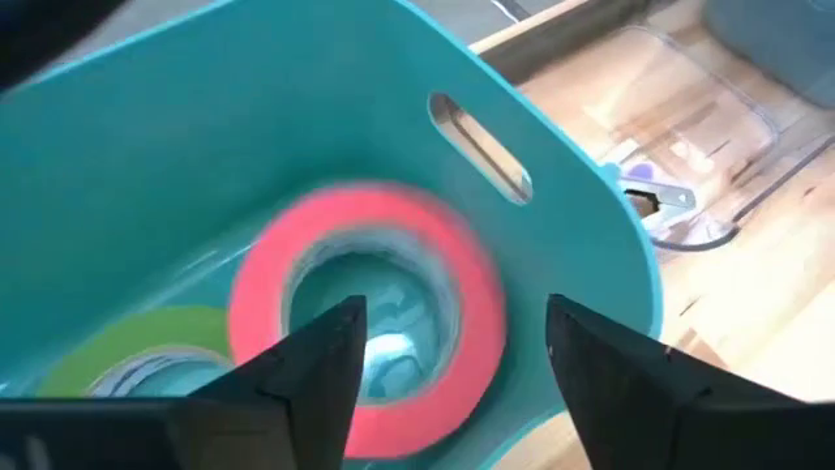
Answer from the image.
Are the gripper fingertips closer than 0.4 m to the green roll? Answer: Yes.
